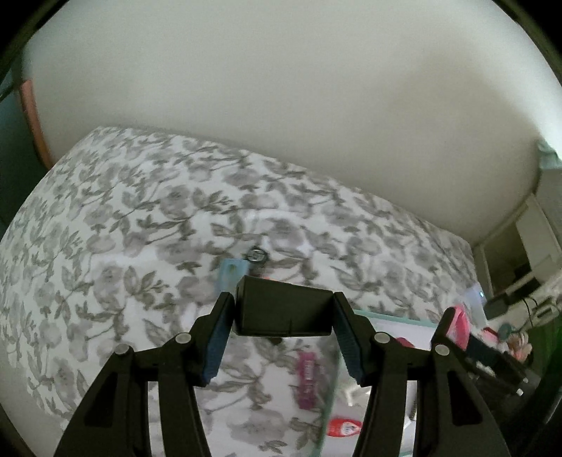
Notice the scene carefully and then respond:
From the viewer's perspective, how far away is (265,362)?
24.8cm

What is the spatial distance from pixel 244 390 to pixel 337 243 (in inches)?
10.65

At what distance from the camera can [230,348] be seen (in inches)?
9.81

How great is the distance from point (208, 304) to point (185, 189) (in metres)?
0.226

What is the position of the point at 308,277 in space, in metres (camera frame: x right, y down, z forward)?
(0.043, 0.054, 0.325)

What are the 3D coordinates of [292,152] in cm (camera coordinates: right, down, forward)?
(2.9, -20.8, 47.6)

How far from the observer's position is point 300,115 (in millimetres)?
405

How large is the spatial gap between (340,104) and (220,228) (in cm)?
34.0

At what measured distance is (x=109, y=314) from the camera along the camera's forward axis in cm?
22.8

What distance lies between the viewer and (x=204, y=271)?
29.9 centimetres

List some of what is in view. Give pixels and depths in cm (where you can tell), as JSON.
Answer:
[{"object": "pink watch", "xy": [458, 323]}, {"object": "black rectangular box", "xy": [282, 305], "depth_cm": 10.2}, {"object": "floral bedspread", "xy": [123, 225], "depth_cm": 30.8}, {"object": "magenta packet", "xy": [309, 379], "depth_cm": 24.0}]

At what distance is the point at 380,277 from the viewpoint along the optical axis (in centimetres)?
34.8

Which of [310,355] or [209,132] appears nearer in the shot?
[310,355]

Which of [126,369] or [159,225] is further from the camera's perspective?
[159,225]

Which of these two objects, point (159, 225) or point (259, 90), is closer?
point (159, 225)

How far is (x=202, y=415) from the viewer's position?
0.627 ft

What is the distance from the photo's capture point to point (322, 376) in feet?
0.817

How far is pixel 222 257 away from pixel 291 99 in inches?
13.61
